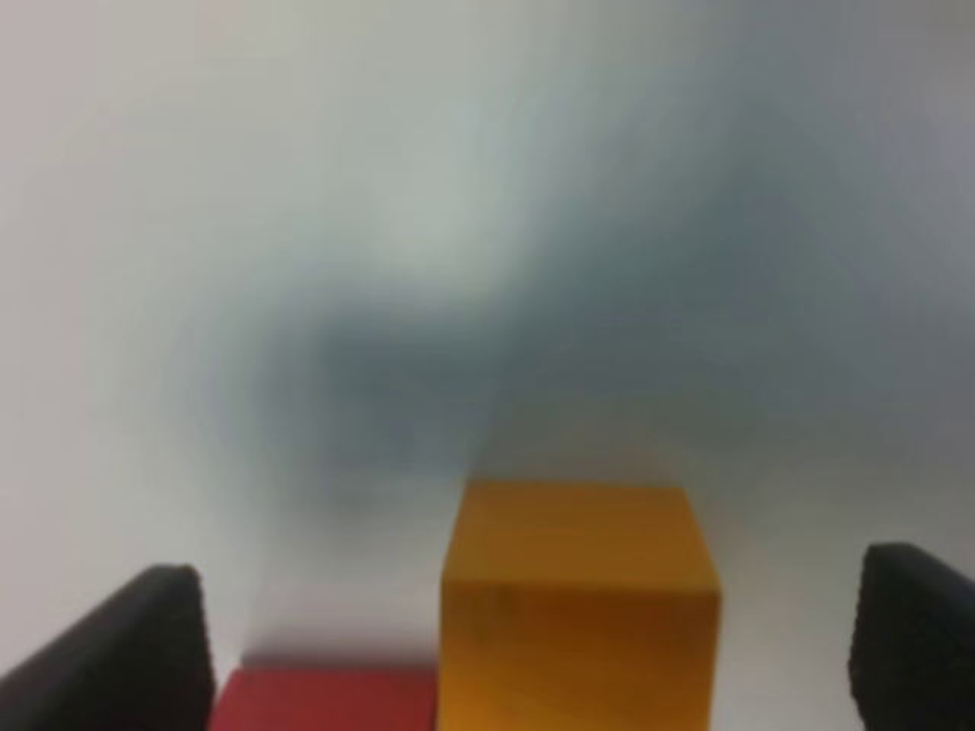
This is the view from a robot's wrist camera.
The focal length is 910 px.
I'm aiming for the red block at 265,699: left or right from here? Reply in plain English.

From what I can see, left.

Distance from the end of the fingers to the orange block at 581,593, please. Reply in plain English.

The orange block at 581,593 is 0.008 m away.

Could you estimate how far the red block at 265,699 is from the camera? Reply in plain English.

The camera is 0.165 m from the red block at 265,699.

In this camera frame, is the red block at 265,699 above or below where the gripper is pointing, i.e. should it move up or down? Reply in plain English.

Head down to aim at the red block at 265,699.

